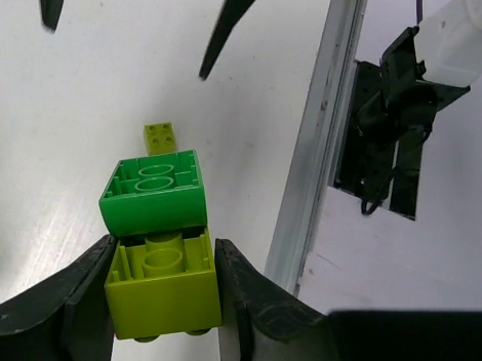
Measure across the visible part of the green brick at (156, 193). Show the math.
Actual size ≈ 3.2 cm
Opposite edges: (100, 202), (203, 187)
Apparent size = √((203 - 100)² + (202 - 187)²) = 104 px
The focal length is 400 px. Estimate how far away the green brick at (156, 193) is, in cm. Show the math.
Depth = focal length · actual size / apparent size = 400 · 3.2 / 104 = 12.3 cm
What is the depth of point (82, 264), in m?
0.113
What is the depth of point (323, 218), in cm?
48.4
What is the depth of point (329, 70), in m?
0.566
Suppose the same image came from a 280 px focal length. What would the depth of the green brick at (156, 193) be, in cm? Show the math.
Depth = focal length · actual size / apparent size = 280 · 3.2 / 104 = 8.6 cm
